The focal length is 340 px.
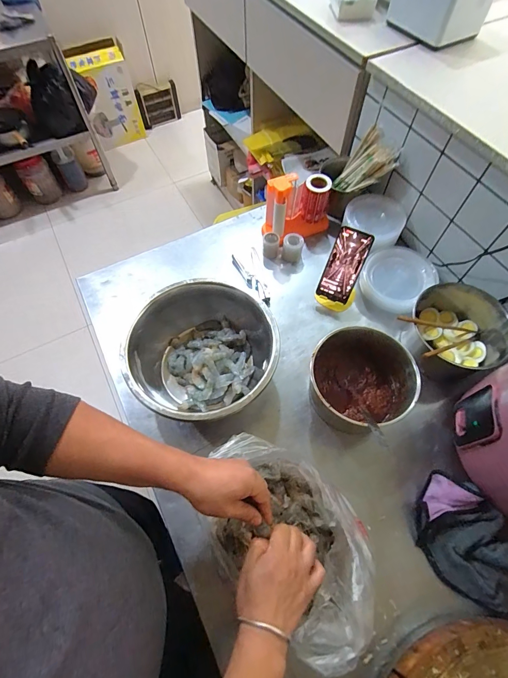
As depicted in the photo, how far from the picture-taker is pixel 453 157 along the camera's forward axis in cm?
67.7

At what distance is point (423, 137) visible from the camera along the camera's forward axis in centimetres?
71.5

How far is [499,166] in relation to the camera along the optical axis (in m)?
0.595

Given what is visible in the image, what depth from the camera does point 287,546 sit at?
450 millimetres

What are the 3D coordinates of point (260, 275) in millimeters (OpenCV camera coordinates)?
(17, -159, 838)

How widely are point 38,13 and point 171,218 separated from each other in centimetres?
100.0

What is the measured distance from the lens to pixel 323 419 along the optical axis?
0.671m

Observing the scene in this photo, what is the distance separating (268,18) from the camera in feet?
3.570

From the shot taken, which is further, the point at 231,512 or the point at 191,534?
the point at 191,534

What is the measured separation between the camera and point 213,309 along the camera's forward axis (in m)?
0.742

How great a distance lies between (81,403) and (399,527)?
0.555 metres

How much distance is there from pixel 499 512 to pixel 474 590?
0.127m

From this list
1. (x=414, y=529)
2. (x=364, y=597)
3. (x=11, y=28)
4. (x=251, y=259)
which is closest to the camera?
(x=364, y=597)

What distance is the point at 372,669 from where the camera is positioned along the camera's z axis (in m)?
0.501

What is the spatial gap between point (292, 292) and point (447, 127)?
17.47 inches

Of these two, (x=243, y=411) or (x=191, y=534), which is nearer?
(x=191, y=534)

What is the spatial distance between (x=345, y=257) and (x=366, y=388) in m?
0.286

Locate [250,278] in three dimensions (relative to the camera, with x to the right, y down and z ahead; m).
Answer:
(-0.008, -0.148, 0.816)

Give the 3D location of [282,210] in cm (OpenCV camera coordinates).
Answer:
(6.9, -30.8, 80.2)

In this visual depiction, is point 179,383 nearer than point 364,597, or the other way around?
point 364,597

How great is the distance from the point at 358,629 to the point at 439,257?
2.419 ft

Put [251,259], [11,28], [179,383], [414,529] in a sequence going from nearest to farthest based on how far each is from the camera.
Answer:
[414,529] < [179,383] < [251,259] < [11,28]

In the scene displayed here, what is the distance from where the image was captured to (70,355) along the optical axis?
1.527 m
